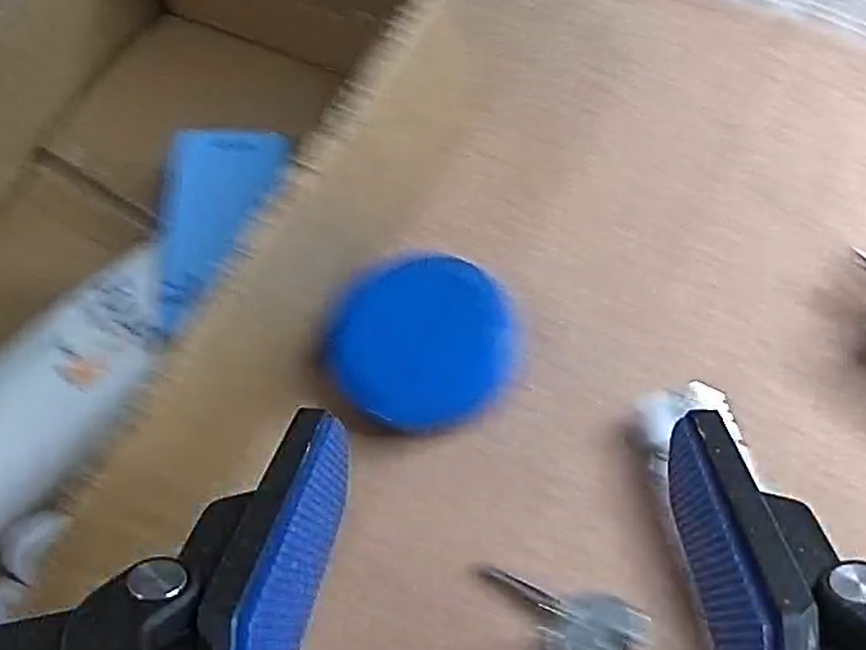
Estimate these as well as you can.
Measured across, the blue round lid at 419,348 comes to 5 centimetres.
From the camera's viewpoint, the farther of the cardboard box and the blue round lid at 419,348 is the cardboard box.
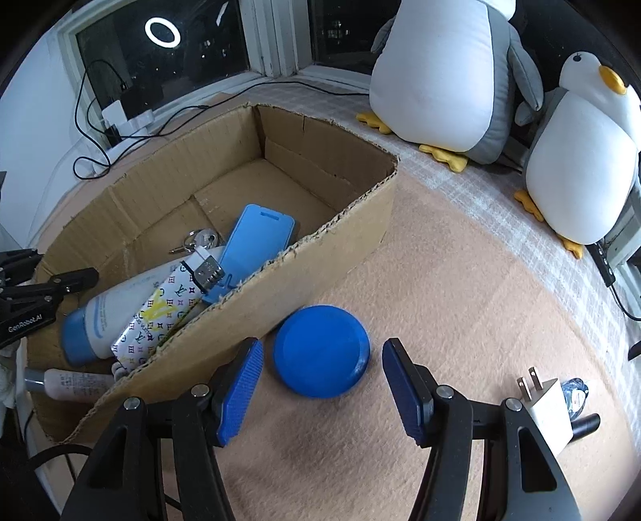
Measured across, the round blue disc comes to 5 centimetres.
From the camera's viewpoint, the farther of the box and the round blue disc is the box.
